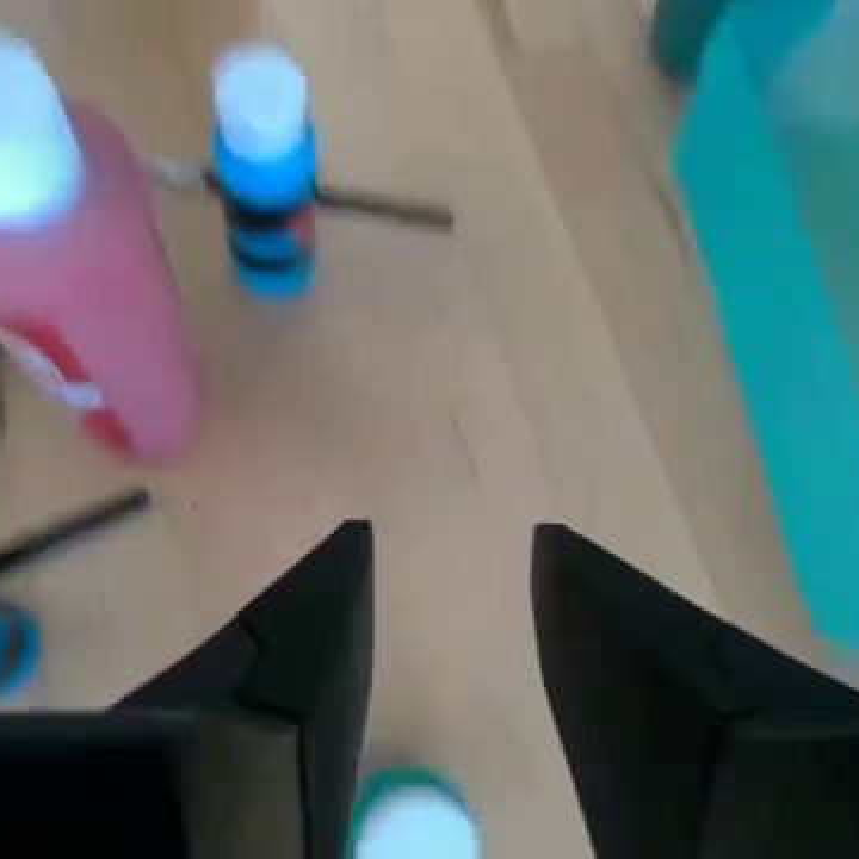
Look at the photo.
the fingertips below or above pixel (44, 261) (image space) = below
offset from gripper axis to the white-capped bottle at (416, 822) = left: 0 inches and down: 3 inches
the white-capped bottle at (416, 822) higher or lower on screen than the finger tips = lower
